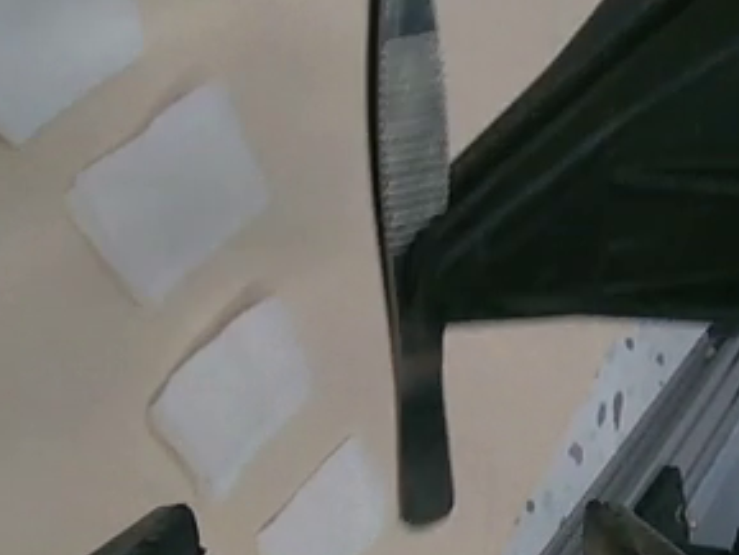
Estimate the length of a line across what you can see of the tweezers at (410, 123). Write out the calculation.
True span ≈ 1.1 cm
Edge pixels: (369, 126), (445, 122)
Span in the image = √((445 − 369)² + (126 − 122)²) = 76 px
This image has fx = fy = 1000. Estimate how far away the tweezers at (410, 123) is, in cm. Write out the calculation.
Distance from the camera = focal length × true span ÷ span in the image = 1000 × 1.1 ÷ 76 = 14.5 cm
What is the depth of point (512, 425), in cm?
52.6
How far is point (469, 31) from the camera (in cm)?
48.0
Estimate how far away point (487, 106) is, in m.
0.50
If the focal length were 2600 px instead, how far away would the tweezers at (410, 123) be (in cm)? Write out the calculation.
Distance from the camera = focal length × true span ÷ span in the image = 2600 × 1.1 ÷ 76 = 37.6 cm
